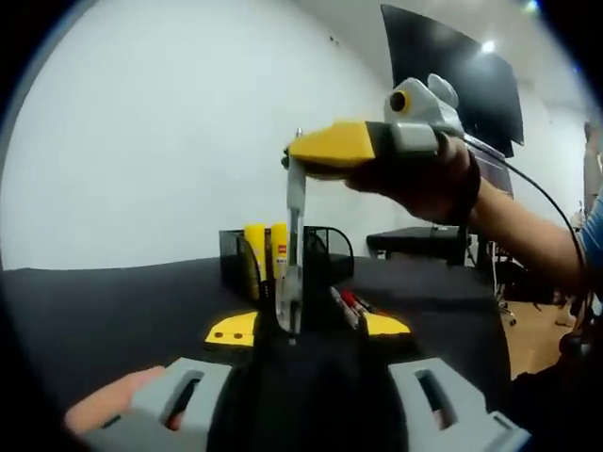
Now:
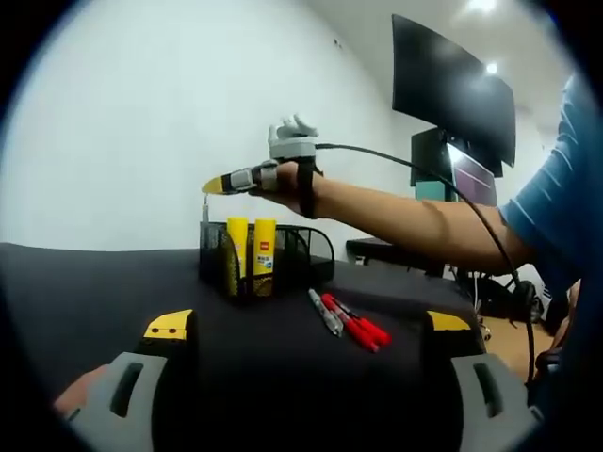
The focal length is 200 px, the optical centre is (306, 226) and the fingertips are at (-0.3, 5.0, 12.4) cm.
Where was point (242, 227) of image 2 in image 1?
[259, 232]
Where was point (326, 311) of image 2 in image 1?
[346, 307]
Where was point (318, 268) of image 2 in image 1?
[337, 266]
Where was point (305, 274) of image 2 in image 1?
[325, 273]
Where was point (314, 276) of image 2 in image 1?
[334, 274]
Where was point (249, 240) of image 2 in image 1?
[267, 245]
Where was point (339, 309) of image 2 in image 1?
[359, 304]
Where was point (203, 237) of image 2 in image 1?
[223, 245]
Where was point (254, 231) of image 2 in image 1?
[271, 235]
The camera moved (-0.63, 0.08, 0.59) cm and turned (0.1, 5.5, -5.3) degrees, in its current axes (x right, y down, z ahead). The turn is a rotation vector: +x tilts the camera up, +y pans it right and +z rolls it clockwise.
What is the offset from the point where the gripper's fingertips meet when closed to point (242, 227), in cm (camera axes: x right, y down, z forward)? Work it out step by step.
Match in image 1: (259, 232)
Lens distortion: small
Without the rotation = (259, 232) rotated by (-0.1, -5.5, 5.3) degrees = (238, 227)
Disparity in x = 238 - 242 = -4 px, too small to triangulate
Depth by eye: about 26.1 cm
Right of the camera: about -8.6 cm
Down from the camera: about 0.1 cm
From the fingertips = (right, down, depth) - fingertips = (-8.6, 0.1, 26.1) - (-0.3, 5.0, 12.4) = (-8.3, -4.9, 13.7) cm
Between the fingers? no
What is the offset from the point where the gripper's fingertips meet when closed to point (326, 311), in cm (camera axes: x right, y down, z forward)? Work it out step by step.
Match in image 1: (346, 307)
Lens distortion: small
Without the rotation = (346, 307) rotated by (-0.1, -5.5, 5.3) degrees = (319, 309)
Disparity in x = 319 - 326 = -7 px, too small to triangulate
Depth by eye: about 22.4 cm
Right of the camera: about 2.4 cm
Down from the camera: about 10.2 cm
From the fingertips = (right, down, depth) - fingertips = (2.4, 10.2, 22.4) - (-0.3, 5.0, 12.4) = (2.7, 5.2, 10.0) cm
Between the fingers? no
